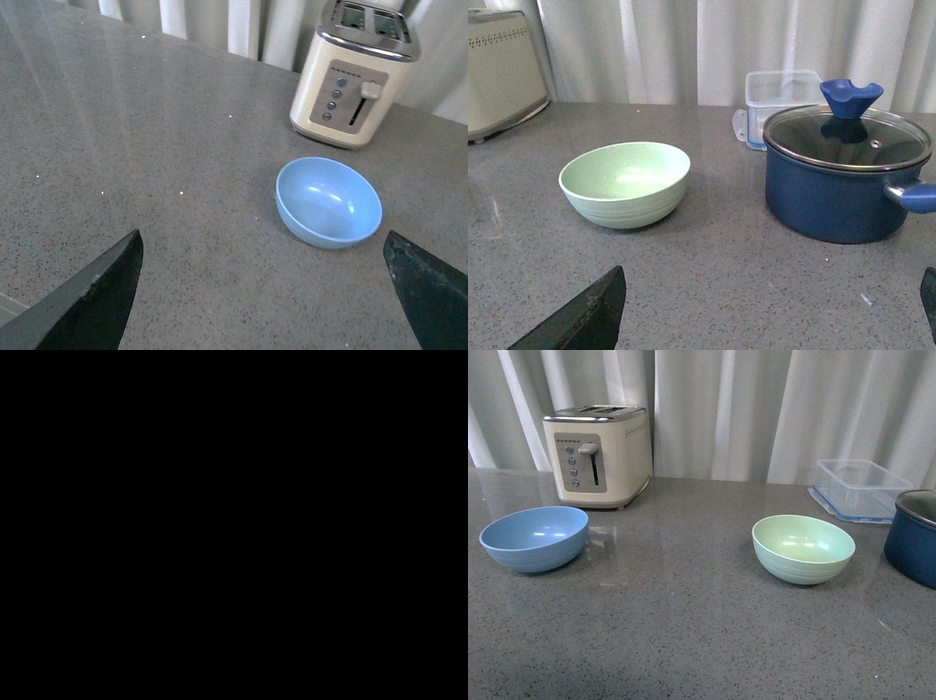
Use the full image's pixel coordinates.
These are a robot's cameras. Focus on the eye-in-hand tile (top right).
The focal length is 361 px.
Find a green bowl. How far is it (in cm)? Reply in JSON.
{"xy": [625, 185], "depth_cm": 43.5}
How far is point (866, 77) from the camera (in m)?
0.699
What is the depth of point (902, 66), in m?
0.702
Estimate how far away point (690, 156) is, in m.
0.545
